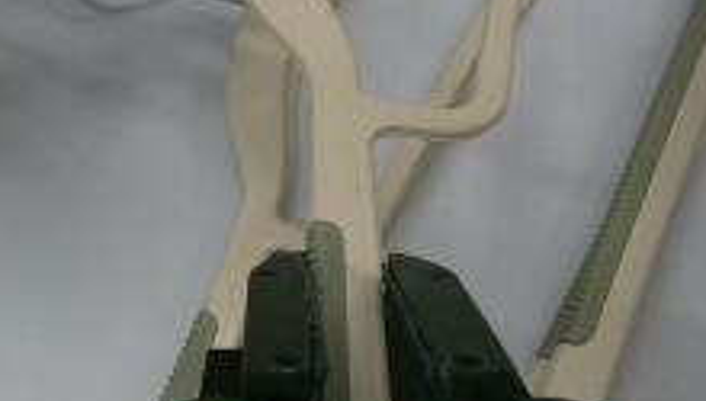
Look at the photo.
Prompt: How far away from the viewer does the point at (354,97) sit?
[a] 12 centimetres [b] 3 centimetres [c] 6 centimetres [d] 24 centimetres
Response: a

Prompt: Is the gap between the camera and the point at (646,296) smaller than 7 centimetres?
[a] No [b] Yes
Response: a

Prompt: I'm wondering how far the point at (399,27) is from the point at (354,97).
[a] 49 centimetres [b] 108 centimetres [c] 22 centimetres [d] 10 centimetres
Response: d

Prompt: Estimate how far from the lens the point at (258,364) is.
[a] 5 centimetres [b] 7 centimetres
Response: b

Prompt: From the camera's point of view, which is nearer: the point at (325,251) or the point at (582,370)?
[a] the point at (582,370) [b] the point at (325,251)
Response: b

